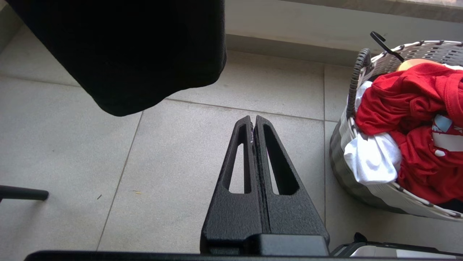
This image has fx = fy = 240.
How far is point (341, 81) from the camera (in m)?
0.846
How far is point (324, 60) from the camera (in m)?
0.865
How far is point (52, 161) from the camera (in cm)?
71.8
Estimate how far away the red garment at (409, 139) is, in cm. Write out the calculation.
True size ~ 19.4 cm
Edge pixels: (409, 69), (409, 190)
Size in the image = 190 - 69 = 121 px
Distance from the camera = focal length * true size / size in the image = 240 * 19.4 / 121 = 38.5 cm
